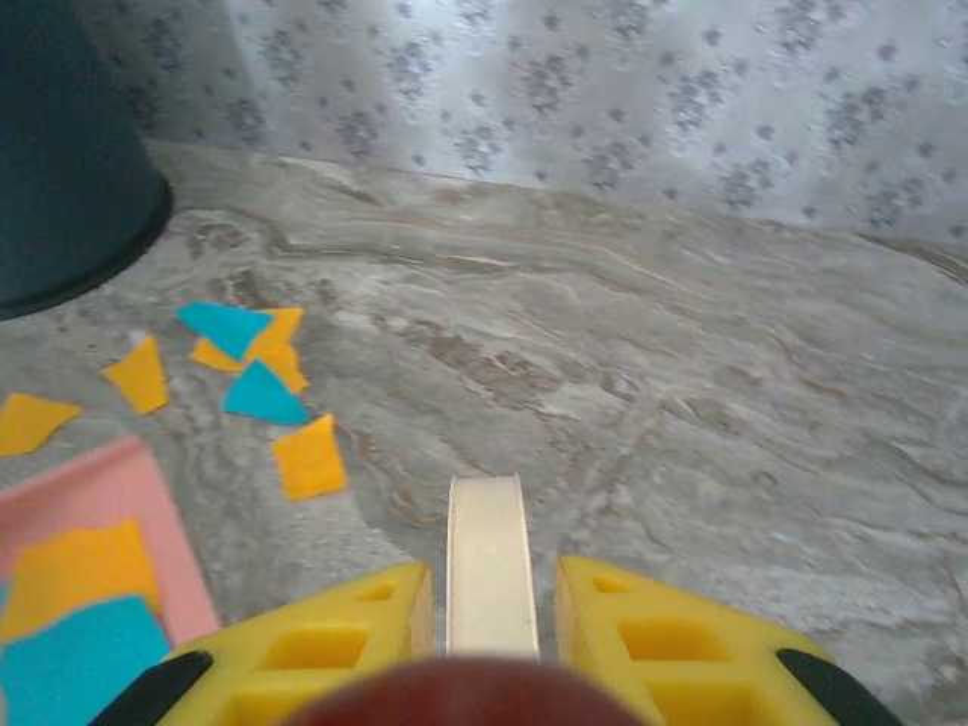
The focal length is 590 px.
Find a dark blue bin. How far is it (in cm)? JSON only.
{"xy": [85, 200], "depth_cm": 43.9}
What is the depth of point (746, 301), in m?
0.450
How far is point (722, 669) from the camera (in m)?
0.057
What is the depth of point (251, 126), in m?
0.570
